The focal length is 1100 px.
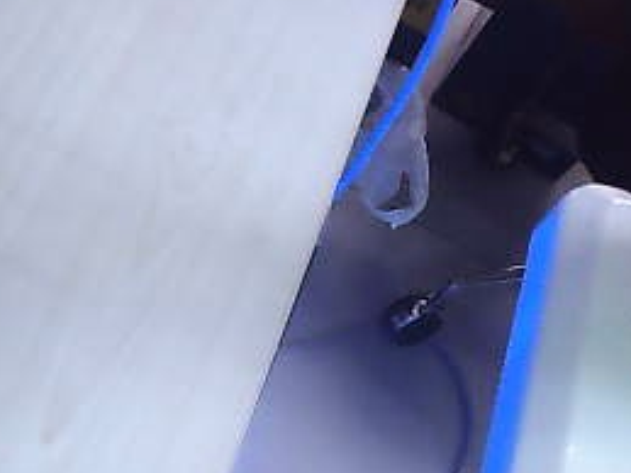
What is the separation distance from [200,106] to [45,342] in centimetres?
12.5

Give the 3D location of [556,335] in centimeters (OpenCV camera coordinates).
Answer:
(9.1, 3.8, 43.7)

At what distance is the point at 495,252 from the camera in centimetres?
157.1

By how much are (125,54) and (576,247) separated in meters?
0.20

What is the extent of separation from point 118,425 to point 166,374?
2.6 centimetres

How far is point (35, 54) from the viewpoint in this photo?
400 millimetres

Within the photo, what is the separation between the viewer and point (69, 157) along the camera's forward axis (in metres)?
0.38

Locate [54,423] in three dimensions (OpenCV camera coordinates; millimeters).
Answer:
(-78, 56, 321)

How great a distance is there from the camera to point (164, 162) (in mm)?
397

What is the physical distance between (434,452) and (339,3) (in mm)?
925

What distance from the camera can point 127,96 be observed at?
40.7 cm

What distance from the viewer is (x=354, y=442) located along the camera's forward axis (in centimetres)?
129.2

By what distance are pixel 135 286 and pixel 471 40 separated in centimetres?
126.5

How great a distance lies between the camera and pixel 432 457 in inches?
52.24

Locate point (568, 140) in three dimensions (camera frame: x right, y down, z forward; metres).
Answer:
(0.349, -0.131, 1.622)

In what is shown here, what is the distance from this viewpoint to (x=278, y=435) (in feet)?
4.11

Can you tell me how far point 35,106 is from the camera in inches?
15.21

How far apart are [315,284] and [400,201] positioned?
0.482 feet
